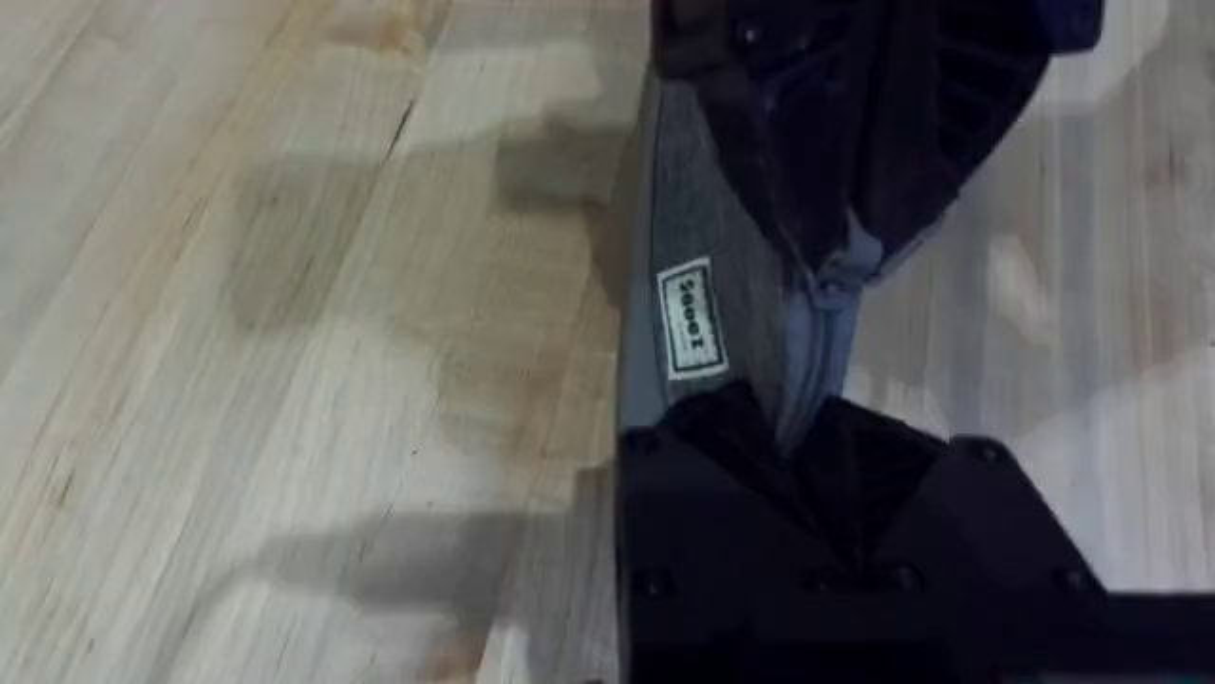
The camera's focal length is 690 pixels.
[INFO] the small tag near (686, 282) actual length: 0.03 m.
